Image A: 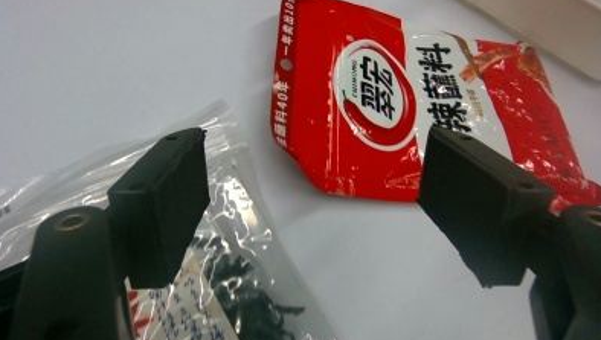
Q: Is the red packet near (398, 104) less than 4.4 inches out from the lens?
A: No
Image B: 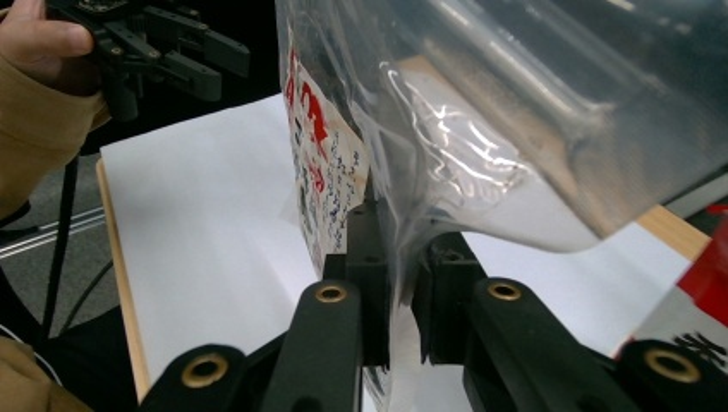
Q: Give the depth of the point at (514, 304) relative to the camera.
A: 2.7 inches
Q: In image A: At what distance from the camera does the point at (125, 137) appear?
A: 7.6 inches
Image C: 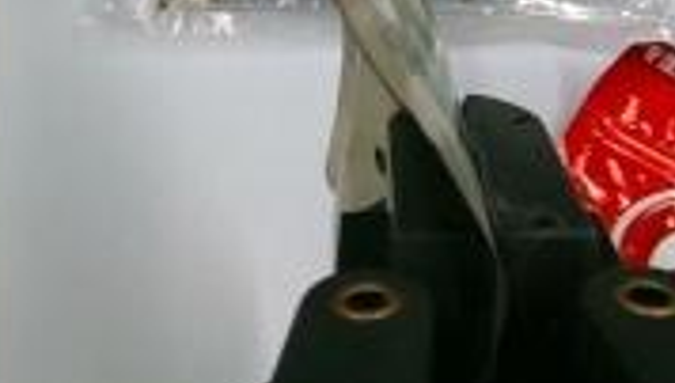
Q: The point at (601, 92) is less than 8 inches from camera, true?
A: No
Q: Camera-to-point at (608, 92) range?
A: 12.5 inches
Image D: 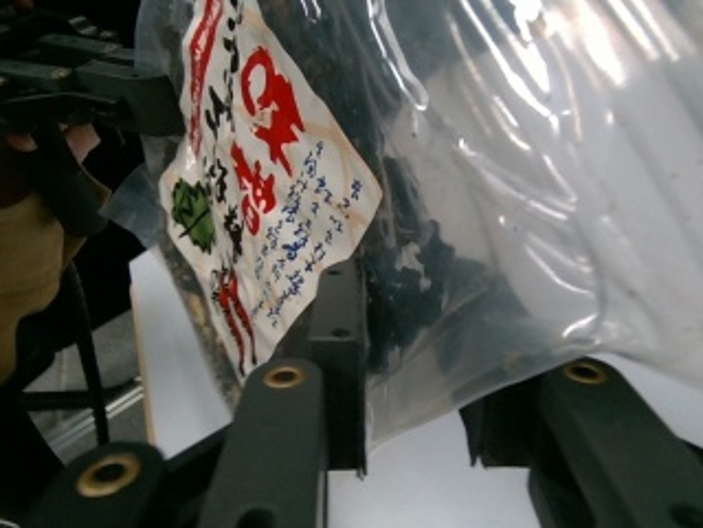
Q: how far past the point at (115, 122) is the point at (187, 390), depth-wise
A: 5.6 inches
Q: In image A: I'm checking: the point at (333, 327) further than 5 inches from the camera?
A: Yes
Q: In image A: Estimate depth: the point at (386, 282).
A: 7.1 inches
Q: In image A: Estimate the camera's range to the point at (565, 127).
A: 9.0 inches
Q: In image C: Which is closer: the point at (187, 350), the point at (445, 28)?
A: The point at (187, 350)
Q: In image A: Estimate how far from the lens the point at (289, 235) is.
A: 7.2 inches
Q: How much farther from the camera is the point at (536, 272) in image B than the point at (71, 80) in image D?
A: 7.6 inches
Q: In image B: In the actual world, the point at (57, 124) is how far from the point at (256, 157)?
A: 8.3 inches
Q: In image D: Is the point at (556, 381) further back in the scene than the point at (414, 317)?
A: No
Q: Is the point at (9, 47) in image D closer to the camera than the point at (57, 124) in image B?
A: Yes
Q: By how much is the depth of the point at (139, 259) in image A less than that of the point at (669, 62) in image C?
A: 9.3 inches
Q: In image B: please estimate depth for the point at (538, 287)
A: 14.4 inches
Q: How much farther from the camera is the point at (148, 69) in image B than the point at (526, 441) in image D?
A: 7.3 inches
